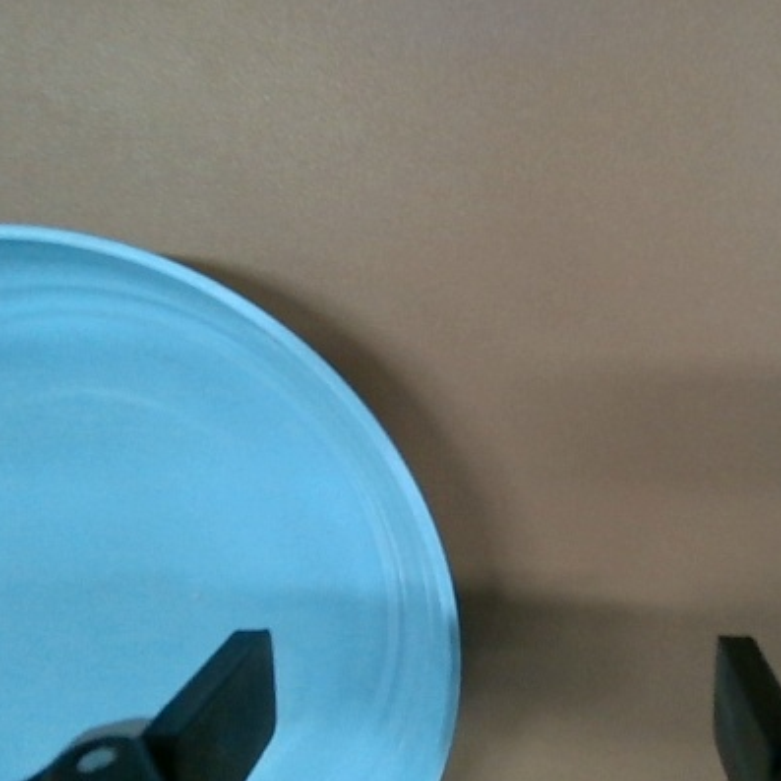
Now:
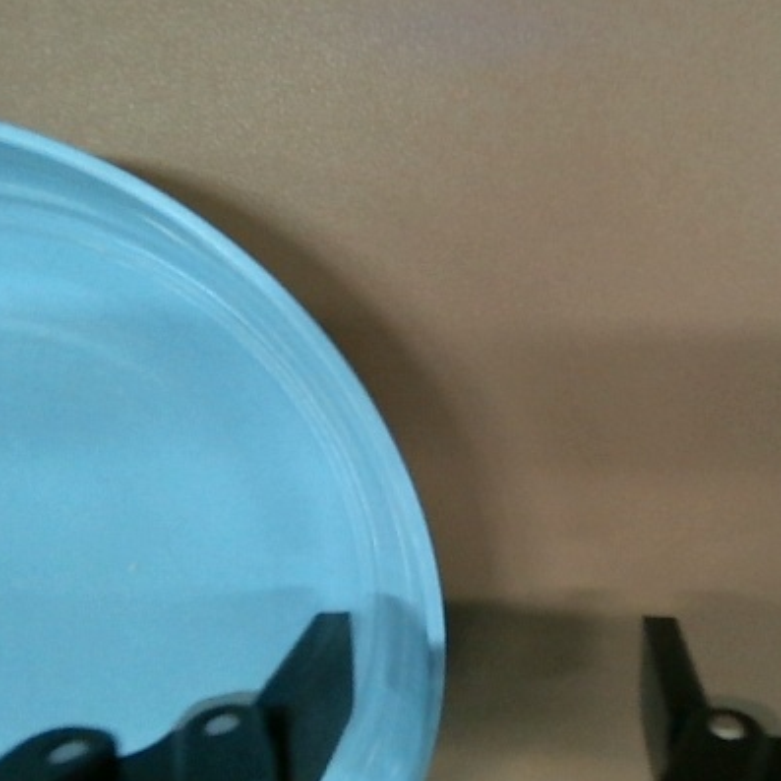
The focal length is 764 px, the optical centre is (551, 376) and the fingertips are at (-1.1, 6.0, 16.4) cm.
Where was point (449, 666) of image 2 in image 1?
[468, 646]
